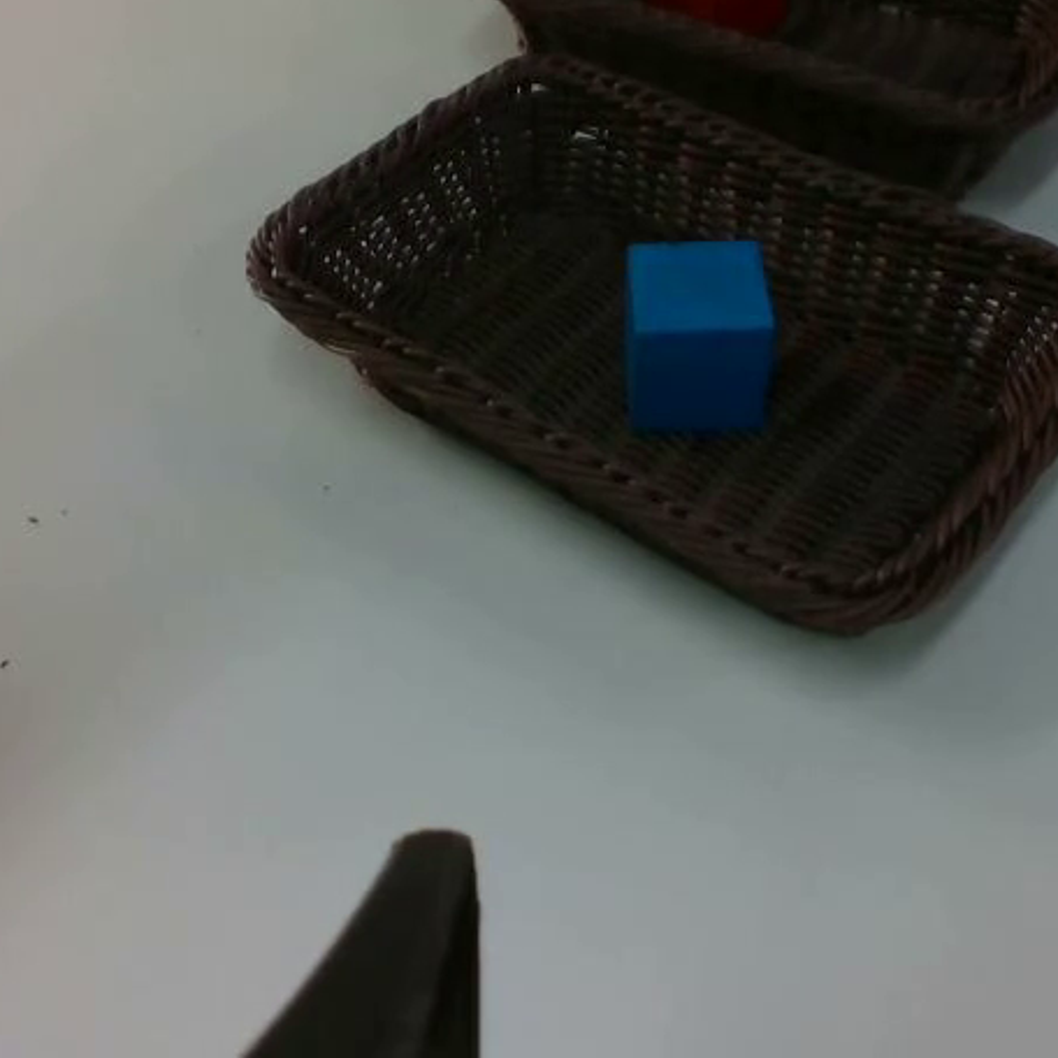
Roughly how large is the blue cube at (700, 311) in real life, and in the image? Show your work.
Physical size ≈ 6.9 cm
Opposite edges: (700, 242), (700, 432)
Size in pixels = 432 - 242 = 190 px
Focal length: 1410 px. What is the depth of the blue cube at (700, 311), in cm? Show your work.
Depth = focal length · physical size / size in pixels = 1410 · 6.9 / 190 = 51.2 cm
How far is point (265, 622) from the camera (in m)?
0.49
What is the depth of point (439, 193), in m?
0.59
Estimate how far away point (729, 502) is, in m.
0.50
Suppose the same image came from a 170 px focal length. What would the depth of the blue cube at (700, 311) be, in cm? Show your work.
Depth = focal length · physical size / size in pixels = 170 · 6.9 / 190 = 6.2 cm
